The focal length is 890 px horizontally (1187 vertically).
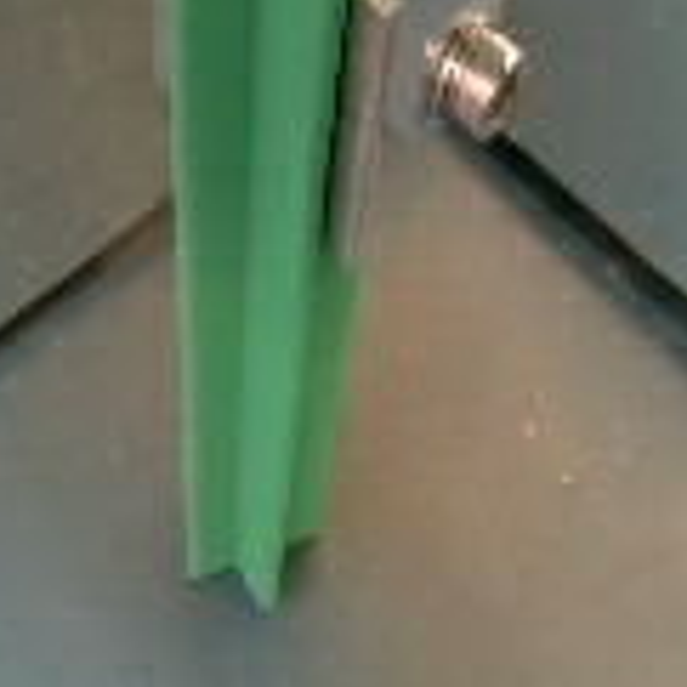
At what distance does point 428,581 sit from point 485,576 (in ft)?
0.047

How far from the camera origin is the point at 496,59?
0.379 feet

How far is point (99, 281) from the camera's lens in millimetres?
264

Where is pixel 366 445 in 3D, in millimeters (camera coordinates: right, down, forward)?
(5, 21, 244)

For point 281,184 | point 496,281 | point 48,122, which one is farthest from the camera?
point 496,281

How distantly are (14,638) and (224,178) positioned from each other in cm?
11.2

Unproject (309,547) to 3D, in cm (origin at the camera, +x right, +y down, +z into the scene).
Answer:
(-0.9, 3.9, 22.8)

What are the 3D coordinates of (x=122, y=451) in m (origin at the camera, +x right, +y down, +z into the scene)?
(-0.060, 0.022, 0.237)

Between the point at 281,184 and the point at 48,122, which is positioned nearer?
the point at 281,184

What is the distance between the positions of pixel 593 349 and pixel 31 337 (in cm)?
16.2

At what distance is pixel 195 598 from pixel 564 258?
0.138m

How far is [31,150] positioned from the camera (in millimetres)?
246

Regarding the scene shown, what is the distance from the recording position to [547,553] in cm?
23.3

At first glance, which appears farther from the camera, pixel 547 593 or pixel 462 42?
pixel 547 593

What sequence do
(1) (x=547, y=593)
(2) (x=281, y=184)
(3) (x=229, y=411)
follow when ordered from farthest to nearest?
(1) (x=547, y=593)
(3) (x=229, y=411)
(2) (x=281, y=184)

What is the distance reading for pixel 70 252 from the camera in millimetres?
254

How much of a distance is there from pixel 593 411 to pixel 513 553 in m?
0.043

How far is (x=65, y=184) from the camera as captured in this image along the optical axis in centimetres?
25.2

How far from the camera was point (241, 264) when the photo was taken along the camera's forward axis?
16.4 centimetres

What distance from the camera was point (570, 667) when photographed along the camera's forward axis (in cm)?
21.9

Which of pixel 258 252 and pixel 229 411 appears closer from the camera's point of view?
pixel 258 252

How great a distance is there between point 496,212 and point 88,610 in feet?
0.510

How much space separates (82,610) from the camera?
0.703ft
